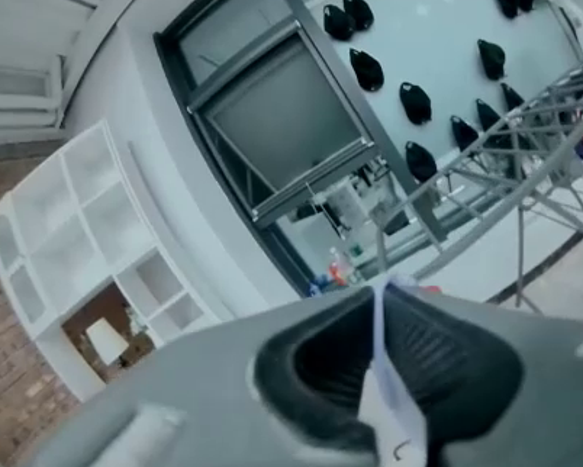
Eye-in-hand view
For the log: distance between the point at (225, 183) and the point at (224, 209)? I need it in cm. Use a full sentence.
The 3D distance between the point at (225, 183) and the point at (224, 209) comes to 16.7 centimeters.

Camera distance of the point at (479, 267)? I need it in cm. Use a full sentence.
Measured from the camera, the point at (479, 267) is 80.1 centimeters away.

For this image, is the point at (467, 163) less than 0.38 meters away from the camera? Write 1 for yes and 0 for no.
0

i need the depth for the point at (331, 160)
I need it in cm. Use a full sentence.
The estimated depth of the point at (331, 160) from the camera is 110.6 centimeters.

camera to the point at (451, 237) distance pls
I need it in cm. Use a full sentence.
The range from the camera to the point at (451, 237) is 102.2 centimeters.

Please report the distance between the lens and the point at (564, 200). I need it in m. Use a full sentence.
The estimated depth of the point at (564, 200) from the camera is 0.525 meters.

